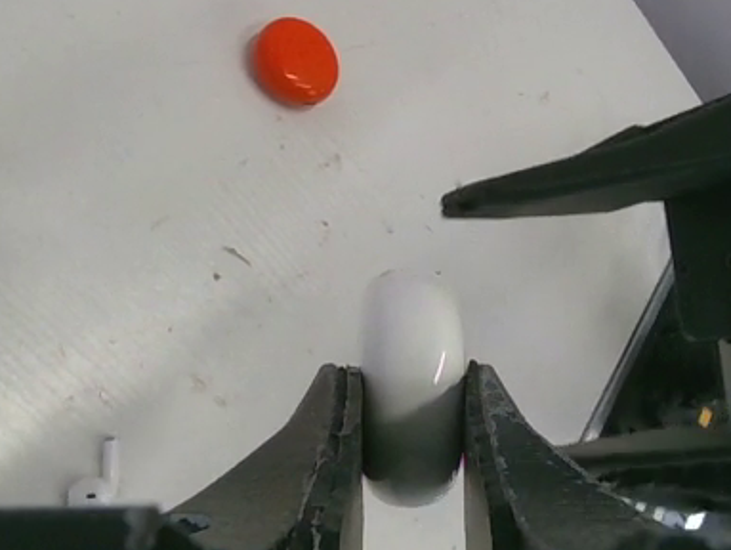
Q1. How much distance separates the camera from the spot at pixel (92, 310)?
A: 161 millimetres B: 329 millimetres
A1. B

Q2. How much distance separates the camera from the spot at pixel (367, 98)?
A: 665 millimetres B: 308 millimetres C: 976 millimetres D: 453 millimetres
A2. D

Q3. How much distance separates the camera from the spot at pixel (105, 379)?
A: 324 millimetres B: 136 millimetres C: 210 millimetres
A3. A

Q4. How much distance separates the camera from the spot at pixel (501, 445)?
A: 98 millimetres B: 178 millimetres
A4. A

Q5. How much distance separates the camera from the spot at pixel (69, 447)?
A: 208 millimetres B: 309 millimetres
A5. B

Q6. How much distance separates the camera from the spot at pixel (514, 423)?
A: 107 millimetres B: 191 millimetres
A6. A

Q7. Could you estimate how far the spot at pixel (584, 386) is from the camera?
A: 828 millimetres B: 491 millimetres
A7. B

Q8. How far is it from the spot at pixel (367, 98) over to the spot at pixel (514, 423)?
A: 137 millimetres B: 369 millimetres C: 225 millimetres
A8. B

